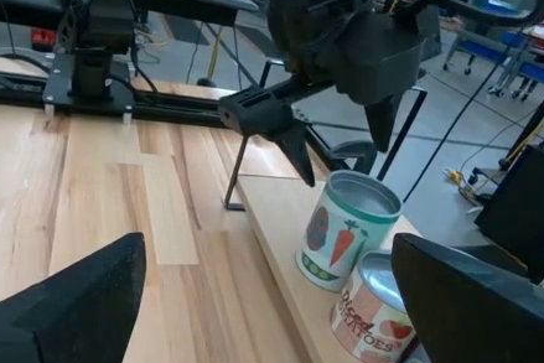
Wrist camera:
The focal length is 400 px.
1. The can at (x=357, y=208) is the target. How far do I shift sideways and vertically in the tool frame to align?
right: 7.7 cm; down: 7.0 cm
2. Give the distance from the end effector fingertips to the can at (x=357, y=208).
20.2 cm
